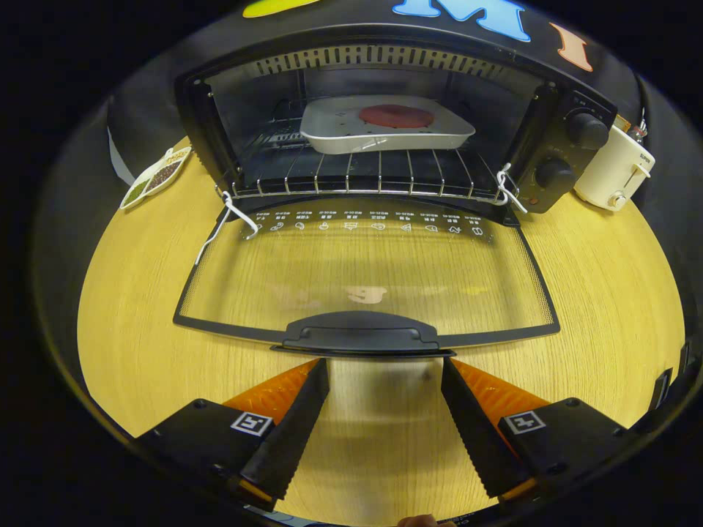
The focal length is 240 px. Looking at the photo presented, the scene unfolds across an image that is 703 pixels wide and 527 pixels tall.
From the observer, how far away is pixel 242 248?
8.38 inches

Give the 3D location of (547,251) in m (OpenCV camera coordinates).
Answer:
(0.197, -0.016, 0.178)

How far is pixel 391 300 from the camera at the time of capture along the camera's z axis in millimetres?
163

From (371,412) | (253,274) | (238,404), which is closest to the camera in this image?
(238,404)

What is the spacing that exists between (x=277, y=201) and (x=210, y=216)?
111mm

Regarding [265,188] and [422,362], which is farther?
[265,188]

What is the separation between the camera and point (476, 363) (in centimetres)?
13.3

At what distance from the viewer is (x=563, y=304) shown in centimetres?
14.1

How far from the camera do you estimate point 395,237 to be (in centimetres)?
20.2

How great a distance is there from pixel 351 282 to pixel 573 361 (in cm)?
20.5

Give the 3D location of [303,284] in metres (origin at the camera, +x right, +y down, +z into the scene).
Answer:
(-0.037, 0.018, 0.180)

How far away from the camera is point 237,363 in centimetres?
14.5

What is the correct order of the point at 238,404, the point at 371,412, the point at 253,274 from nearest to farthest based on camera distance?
the point at 238,404, the point at 371,412, the point at 253,274

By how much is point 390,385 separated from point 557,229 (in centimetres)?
26.7

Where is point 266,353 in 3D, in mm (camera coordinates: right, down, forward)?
(-64, 74, 152)

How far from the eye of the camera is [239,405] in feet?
0.27

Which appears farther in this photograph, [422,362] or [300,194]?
[300,194]

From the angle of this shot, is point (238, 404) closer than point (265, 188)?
Yes

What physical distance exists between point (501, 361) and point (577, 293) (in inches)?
4.67

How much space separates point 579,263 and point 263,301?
31.5 centimetres

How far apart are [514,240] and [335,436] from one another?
248 mm

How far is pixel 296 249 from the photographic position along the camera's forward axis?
0.20 m

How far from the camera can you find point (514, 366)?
0.399 ft
